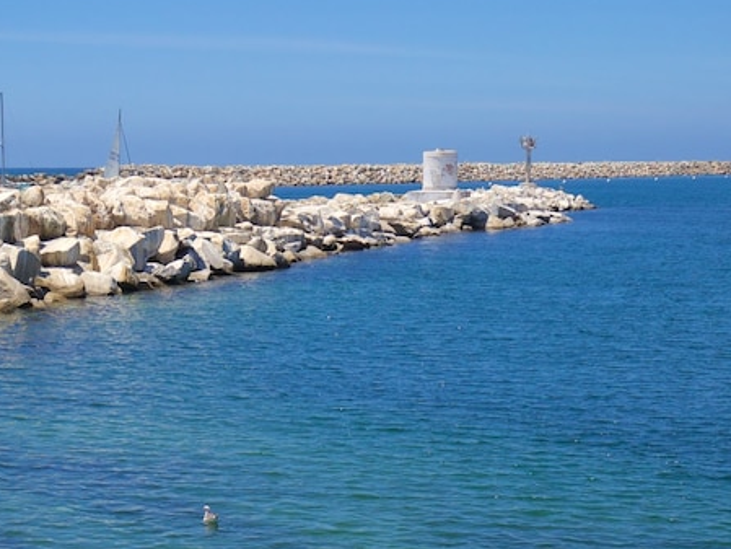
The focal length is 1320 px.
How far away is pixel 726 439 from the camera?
18.0 m

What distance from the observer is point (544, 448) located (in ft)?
56.5

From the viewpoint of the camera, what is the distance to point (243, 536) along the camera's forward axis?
13005 millimetres

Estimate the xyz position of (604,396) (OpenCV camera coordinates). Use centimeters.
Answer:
(368, 191, 2104)

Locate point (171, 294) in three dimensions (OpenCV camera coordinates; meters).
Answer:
(-5.31, 0.53, 36.00)

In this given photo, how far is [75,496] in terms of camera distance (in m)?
14.4

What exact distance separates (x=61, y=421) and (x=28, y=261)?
1565cm

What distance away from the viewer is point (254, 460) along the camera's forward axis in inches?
642

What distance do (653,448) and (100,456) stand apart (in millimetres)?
7062

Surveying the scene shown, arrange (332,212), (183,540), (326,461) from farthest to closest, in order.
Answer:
(332,212)
(326,461)
(183,540)

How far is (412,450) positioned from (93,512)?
188 inches

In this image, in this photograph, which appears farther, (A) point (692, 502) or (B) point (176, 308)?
(B) point (176, 308)

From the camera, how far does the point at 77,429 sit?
18.0 meters

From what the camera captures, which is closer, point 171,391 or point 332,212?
point 171,391

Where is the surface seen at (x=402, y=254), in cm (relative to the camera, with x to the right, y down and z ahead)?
(138, -73, 5091)

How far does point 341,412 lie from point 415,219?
4266 centimetres

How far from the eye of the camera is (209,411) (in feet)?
64.0

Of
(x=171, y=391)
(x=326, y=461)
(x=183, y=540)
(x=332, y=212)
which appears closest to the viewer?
(x=183, y=540)

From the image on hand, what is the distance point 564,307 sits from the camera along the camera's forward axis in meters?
34.0

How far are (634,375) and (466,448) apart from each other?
6.79 metres

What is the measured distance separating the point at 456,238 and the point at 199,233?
19617 mm

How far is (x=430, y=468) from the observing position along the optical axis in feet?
52.6

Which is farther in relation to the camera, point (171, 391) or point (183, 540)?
point (171, 391)
